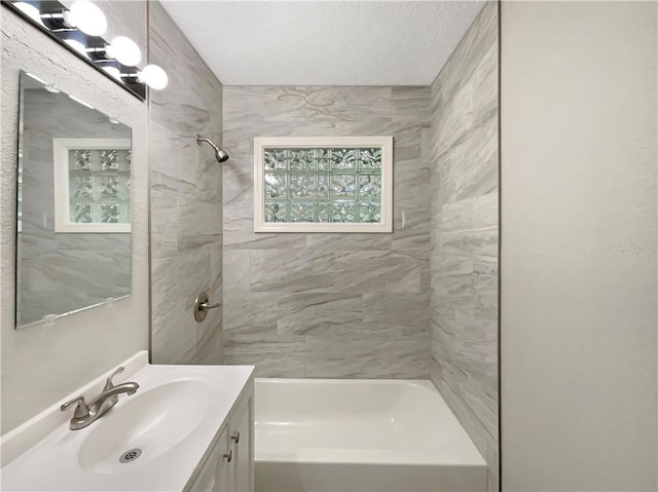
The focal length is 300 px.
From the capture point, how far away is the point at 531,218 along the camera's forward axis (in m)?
1.11

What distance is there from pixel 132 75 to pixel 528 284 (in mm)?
1747

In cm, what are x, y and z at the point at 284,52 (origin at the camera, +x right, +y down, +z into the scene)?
(-27, -116, 183)

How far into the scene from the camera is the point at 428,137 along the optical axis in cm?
224

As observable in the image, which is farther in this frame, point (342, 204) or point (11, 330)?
point (342, 204)

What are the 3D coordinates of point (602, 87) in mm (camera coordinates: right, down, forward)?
(720, -416, 797)

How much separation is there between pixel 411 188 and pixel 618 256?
1565 millimetres

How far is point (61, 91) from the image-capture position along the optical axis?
0.91 m

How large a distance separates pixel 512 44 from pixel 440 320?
1.55m

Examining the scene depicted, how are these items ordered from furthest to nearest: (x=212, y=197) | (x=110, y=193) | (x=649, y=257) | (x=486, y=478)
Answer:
(x=212, y=197)
(x=486, y=478)
(x=110, y=193)
(x=649, y=257)

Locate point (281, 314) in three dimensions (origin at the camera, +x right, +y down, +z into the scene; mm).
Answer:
(-358, 515, 2271)

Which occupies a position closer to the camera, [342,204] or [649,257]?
[649,257]

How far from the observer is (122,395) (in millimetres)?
1067

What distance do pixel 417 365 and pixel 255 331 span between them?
124 cm

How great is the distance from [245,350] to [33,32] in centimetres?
200

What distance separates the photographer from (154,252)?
1409 mm

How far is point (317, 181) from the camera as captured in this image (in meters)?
2.32

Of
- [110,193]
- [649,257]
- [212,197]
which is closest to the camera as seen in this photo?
[649,257]

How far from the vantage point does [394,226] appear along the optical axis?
2258mm

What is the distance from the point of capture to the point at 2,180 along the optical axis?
0.75 meters

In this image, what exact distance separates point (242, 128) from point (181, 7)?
840 mm

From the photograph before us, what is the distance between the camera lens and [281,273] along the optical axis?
2.27 metres

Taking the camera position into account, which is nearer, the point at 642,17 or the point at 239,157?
the point at 642,17
